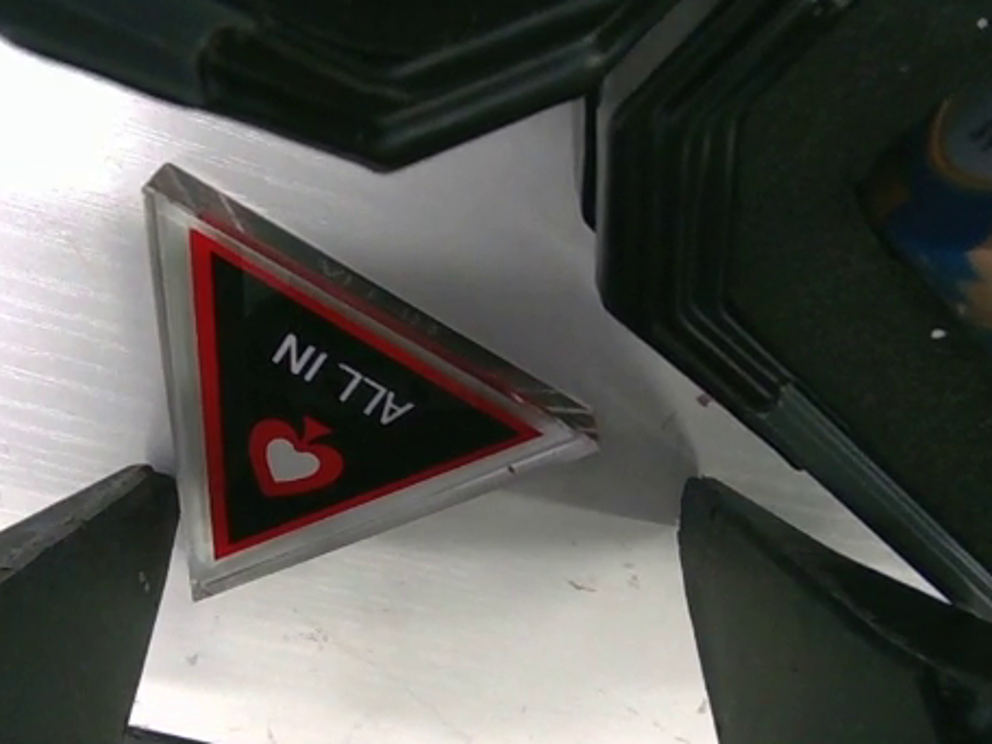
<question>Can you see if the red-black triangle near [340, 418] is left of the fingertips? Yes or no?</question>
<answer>yes</answer>
